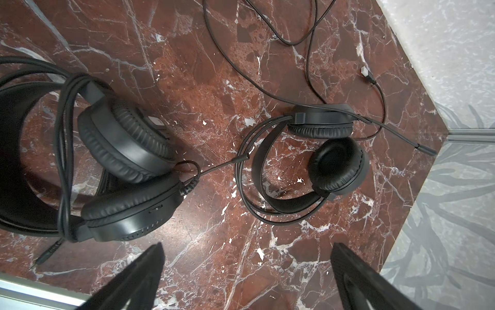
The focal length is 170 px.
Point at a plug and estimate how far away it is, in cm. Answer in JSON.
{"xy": [365, 71], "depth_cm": 37.8}
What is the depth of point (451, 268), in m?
0.45
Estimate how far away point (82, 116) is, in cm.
16.8
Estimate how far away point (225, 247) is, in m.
0.32
